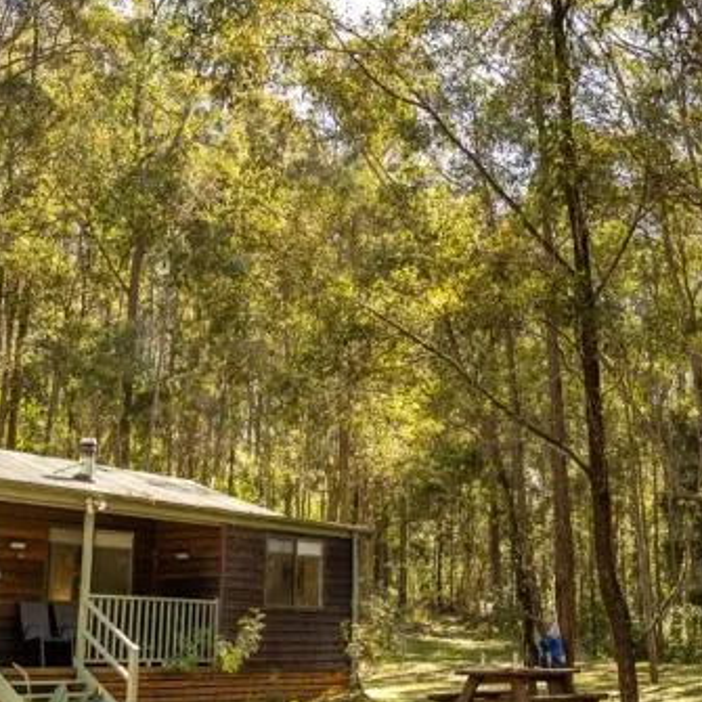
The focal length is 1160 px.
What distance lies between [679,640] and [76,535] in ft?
62.1

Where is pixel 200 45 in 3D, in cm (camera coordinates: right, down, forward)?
(-137, -280, 1074)

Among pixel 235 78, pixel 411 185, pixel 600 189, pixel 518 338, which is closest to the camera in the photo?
pixel 600 189

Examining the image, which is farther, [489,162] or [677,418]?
[677,418]

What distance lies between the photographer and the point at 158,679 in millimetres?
15156

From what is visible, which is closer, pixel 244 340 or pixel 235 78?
pixel 235 78

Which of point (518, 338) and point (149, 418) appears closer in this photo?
point (518, 338)

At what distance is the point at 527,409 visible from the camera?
27.1 meters

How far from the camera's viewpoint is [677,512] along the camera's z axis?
106 feet

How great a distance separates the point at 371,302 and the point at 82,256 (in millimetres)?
20139

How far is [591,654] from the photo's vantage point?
29433mm

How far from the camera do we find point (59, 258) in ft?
104

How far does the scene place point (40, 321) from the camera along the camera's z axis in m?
32.7

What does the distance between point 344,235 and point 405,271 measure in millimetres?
6790

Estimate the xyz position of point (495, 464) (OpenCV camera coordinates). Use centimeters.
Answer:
(264, 206, 2114)

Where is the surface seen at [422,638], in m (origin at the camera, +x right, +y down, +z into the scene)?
(2.11, 8.41, 34.23)

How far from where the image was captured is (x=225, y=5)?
10.5 metres

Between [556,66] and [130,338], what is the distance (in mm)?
19179

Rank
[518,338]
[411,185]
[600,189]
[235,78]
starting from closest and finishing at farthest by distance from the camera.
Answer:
[600,189], [235,78], [411,185], [518,338]

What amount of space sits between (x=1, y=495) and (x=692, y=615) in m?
21.6

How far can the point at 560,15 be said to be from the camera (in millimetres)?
8576

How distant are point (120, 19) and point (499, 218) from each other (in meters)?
13.3

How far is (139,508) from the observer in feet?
50.1
